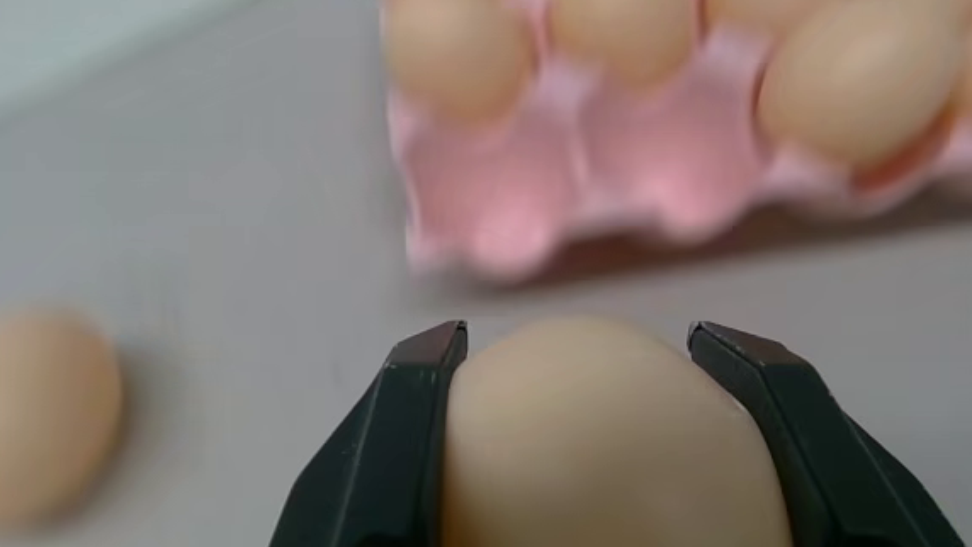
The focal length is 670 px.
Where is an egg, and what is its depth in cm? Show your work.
Position in the image: (45, 367)
Edge pixels: (46, 310), (46, 518)
Size in pixels = 518 - 310 = 208 px
Real size ≈ 4.4 cm
Depth = focal length × real size / size in pixels = 670 × 4.4 / 208 = 14.2 cm
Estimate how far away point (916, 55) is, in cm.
15.0
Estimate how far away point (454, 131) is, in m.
0.18
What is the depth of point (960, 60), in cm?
15.8
